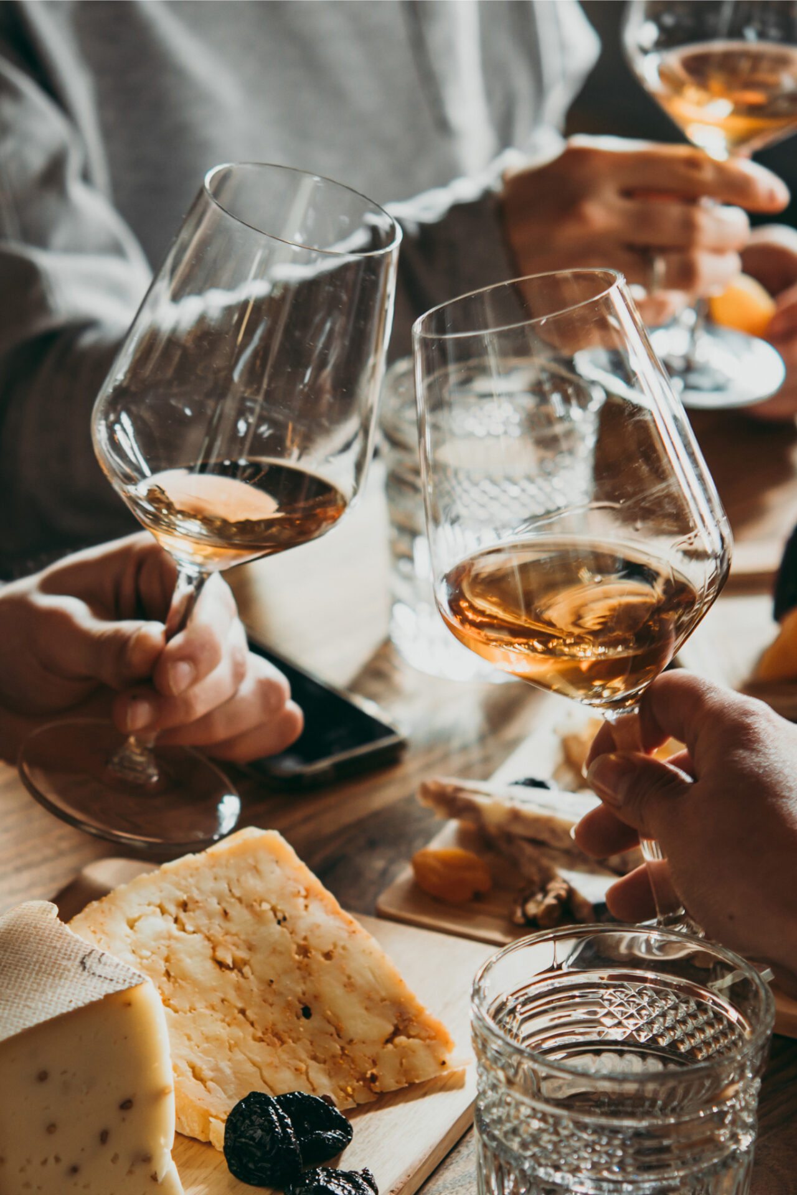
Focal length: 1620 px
The longest visible dimension of the wine glass seen at (231,445) is 22 cm.
The wine glass seen at (231,445) measures 9 cm across.
To grasp the cheese with peppercorn seen at (264,983), the gripper must open about 11 cm.
In this photo, of the dried prune seen at (262,1143) and the dried apricot seen at (451,874), the one closer to the camera is the dried prune.
Of the cheese with peppercorn seen at (264,983) and the smartphone seen at (326,732), nearest the camera position is the cheese with peppercorn.
The segment joining the wine glass seen at (231,445) and the dried prune seen at (262,1143) has a length of 22 cm.
